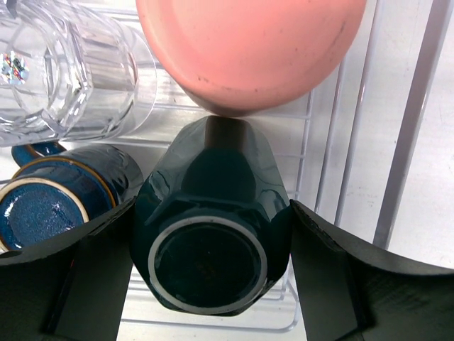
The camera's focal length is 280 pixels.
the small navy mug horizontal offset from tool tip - 7.8 cm left
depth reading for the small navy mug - 14.1 cm
